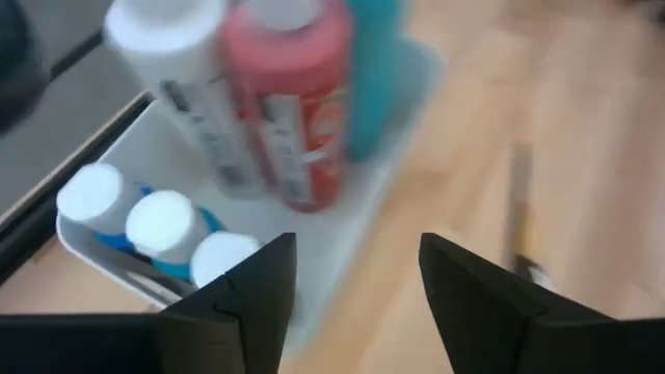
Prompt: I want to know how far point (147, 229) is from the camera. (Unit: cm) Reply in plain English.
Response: 13.1 cm.

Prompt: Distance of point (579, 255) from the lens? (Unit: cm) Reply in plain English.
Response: Somewhere near 22.6 cm.

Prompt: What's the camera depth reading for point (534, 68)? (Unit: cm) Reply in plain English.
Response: It's 30.0 cm away.

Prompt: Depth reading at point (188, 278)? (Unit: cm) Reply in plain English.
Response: It's roughly 14.7 cm from the lens.

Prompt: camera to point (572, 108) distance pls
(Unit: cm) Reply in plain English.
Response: Its depth is about 28.0 cm.

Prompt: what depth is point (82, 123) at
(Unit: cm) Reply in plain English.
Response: That's 128.6 cm.

